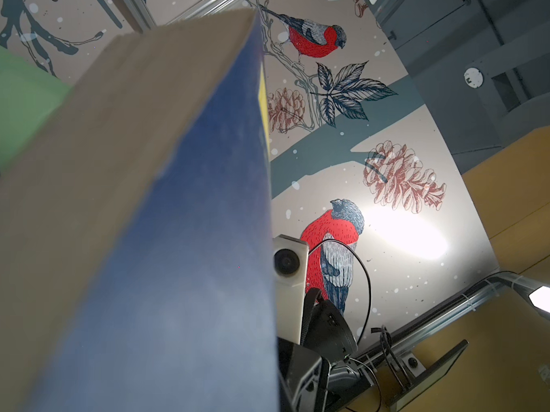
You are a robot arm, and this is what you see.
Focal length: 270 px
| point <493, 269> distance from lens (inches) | 33.9 |
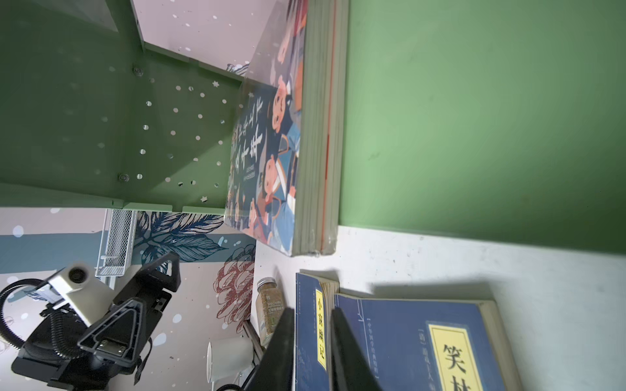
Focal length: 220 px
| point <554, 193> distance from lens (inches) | 2.0 |
